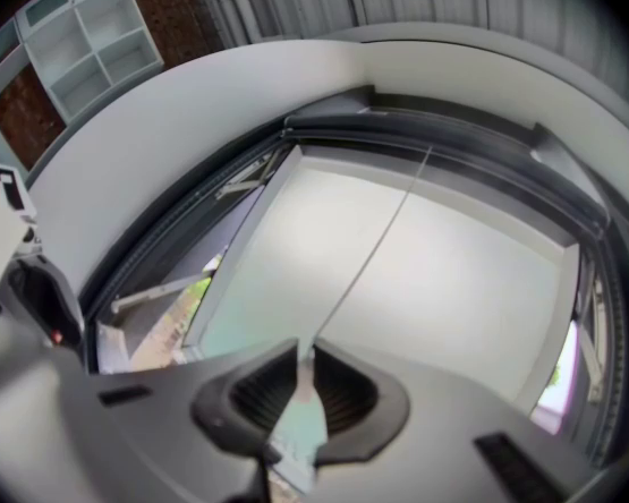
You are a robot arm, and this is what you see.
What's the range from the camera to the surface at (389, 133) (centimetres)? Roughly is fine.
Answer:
Somewhere near 31 cm.
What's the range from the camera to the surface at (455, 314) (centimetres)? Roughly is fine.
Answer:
Somewhere near 25 cm.
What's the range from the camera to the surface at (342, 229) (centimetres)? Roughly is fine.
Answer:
Somewhere near 40 cm.
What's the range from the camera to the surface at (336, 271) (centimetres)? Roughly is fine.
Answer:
Somewhere near 37 cm.
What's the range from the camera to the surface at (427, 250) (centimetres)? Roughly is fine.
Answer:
Somewhere near 31 cm.
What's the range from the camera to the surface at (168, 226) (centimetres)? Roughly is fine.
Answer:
Somewhere near 30 cm.
